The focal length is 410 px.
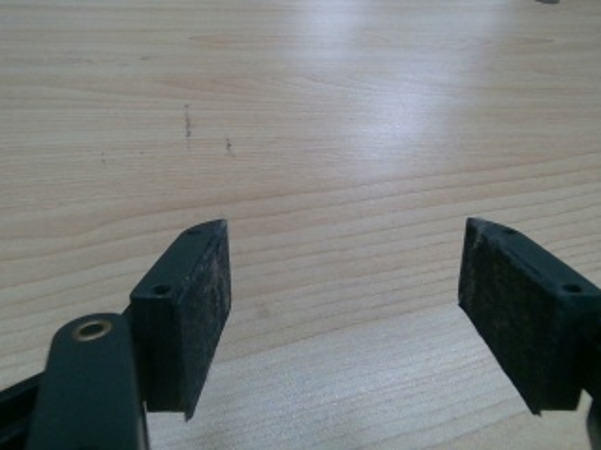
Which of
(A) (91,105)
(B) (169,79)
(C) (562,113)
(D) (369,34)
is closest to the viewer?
(A) (91,105)

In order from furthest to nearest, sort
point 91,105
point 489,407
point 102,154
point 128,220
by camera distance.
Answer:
point 91,105 > point 102,154 > point 128,220 > point 489,407

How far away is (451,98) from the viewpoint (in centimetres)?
28.7

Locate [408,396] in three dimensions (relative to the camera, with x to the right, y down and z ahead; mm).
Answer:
(40, 64, 150)

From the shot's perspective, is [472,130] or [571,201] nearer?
[571,201]

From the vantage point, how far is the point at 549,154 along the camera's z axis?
25.8cm

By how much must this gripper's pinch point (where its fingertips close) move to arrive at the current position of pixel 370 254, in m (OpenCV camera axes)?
(0.022, 0.006, 0.077)

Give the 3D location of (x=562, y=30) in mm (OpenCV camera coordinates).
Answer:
(256, -190, 392)

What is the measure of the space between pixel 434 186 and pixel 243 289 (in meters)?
0.123

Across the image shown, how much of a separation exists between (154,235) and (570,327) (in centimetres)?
15.9

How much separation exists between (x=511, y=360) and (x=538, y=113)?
0.878ft

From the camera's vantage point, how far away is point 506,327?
8.3cm

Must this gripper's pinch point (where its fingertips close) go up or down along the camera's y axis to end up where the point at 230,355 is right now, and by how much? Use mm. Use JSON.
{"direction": "down", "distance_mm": 41}

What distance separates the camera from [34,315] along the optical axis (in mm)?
151

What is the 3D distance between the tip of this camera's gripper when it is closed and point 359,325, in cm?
6.4

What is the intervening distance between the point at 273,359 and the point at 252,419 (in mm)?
22

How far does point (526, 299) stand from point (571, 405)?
19 millimetres

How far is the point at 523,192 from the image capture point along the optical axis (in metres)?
0.232

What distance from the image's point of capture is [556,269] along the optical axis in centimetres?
7.6

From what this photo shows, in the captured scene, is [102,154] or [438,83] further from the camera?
[438,83]

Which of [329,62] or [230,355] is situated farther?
[329,62]

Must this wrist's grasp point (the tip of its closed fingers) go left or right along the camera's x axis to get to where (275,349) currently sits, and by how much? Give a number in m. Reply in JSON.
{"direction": "left", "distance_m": 0.020}

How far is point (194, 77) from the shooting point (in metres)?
0.261

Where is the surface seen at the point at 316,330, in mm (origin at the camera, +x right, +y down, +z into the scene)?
(6, 42, 163)

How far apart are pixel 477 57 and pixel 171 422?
341 millimetres

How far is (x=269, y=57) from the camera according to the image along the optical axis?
0.290 meters

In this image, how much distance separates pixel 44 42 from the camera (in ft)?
0.866
